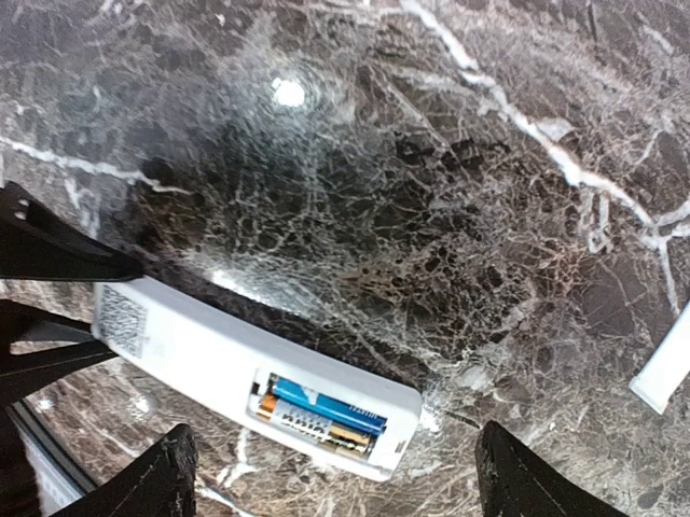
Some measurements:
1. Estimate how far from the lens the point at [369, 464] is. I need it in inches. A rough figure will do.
Approx. 5in
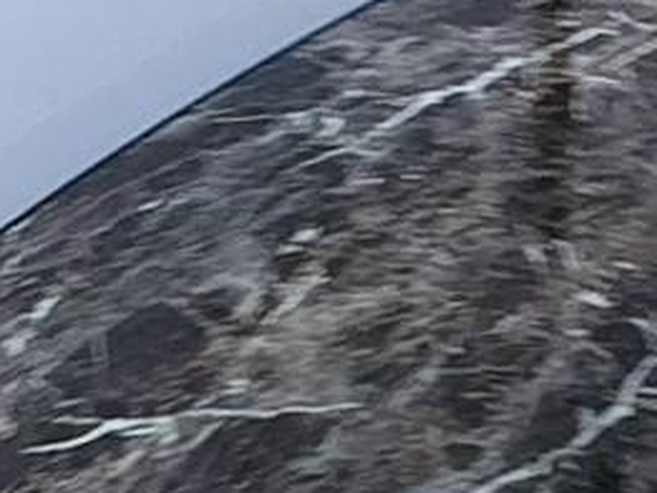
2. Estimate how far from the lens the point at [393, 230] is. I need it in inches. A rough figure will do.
Approx. 19in
